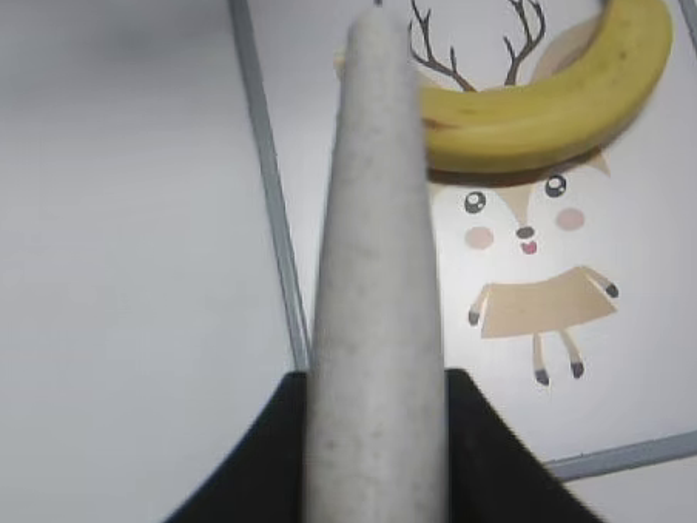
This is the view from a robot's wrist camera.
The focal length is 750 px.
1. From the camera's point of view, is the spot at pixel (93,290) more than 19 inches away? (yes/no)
No
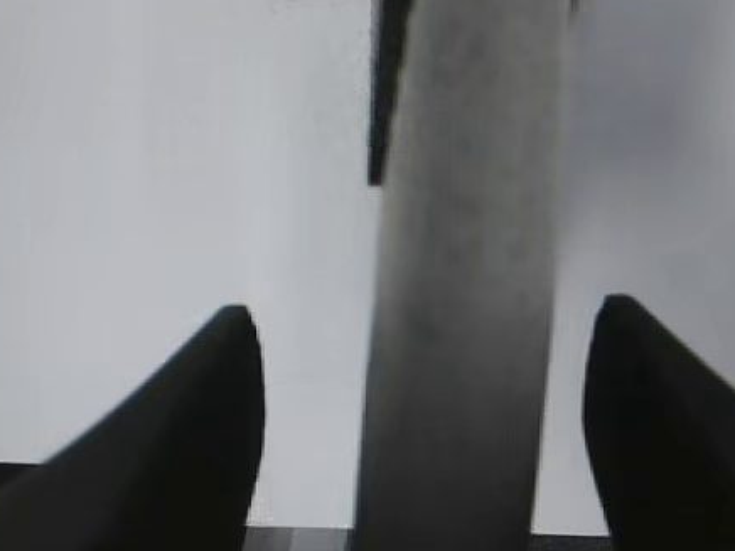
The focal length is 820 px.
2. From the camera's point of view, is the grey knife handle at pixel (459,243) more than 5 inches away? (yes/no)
No
